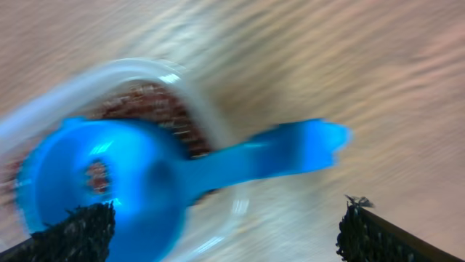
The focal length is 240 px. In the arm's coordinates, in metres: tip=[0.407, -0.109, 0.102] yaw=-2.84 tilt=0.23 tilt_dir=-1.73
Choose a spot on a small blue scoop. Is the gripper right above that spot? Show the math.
Small blue scoop: pixel (152, 209)
Spot straight below the gripper: (224, 184)
Offset right in the picture ≈ -0.045 m
Offset up in the picture ≈ -0.030 m
Picture right, in the arm's axes = (cos(yaw), sin(yaw)) = (cos(-2.84), sin(-2.84)) = (-0.955, -0.297)
Picture up, in the arm's axes = (-sin(yaw), cos(yaw)) = (0.297, -0.955)
Move = offset right × picture right + offset up × picture up = -0.045 × (-0.955, -0.297) + (-0.030) × (0.297, -0.955) = (0.034, 0.042) m
Goal = tip + move = (0.407, -0.109) + (0.034, 0.042) = (0.441, -0.067) m
Length of the move = √(0.034² + 0.042²) = 0.054 m
Lined up (within 0.02 m)? 0.054 ≥ 0.02, so no
